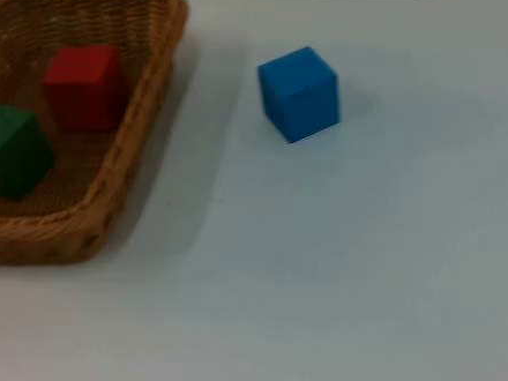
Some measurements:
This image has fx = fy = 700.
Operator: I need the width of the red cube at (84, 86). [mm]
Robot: 69 mm.
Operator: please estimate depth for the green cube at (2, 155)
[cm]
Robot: 51.7 cm.
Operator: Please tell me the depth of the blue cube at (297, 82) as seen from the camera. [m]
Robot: 0.554 m.
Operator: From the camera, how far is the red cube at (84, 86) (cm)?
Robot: 55.9 cm.
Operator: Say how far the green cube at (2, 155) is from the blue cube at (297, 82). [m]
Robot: 0.226 m.
